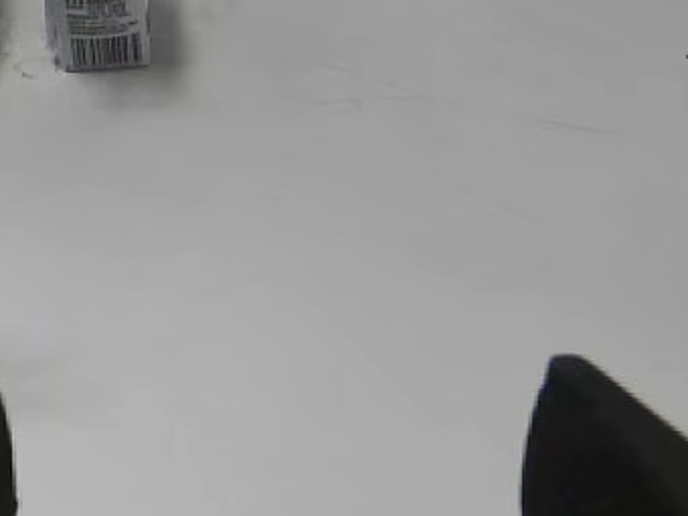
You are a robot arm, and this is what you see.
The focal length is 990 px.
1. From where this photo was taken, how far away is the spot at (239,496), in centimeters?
34 cm
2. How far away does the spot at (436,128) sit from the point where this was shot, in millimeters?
454 mm
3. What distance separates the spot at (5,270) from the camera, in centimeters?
38 cm
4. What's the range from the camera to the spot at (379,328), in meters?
0.38 m
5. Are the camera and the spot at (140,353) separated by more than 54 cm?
No
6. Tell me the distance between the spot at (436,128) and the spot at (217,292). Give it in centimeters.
14 cm
